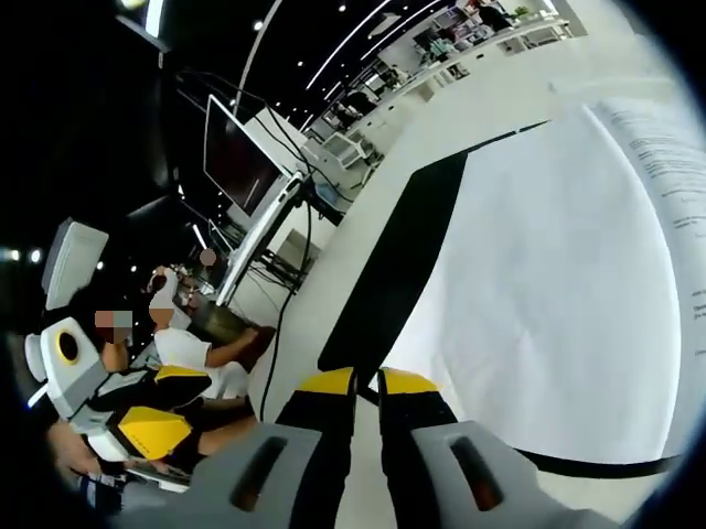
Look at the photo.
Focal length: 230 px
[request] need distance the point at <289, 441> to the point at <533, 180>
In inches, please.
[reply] Around 9.0 inches
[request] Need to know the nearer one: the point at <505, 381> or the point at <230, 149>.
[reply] The point at <505, 381>
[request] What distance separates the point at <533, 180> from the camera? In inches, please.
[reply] Around 5.8 inches
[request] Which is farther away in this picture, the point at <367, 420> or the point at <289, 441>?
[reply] The point at <367, 420>
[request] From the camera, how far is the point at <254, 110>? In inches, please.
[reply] Around 136.4 inches
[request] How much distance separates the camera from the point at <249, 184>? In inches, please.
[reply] Around 17.8 inches
